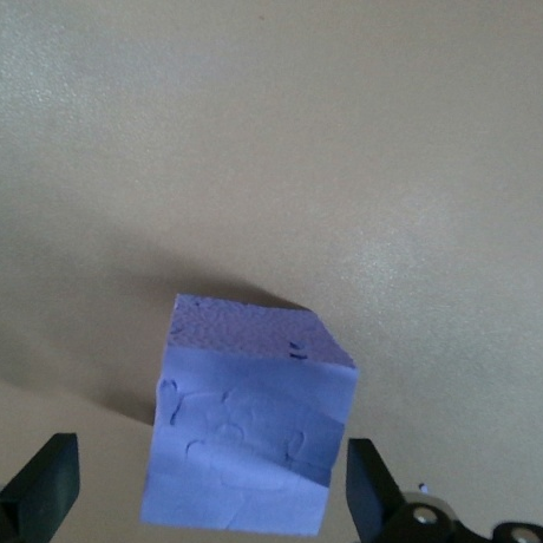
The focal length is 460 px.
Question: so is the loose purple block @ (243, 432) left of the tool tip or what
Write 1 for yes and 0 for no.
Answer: 0

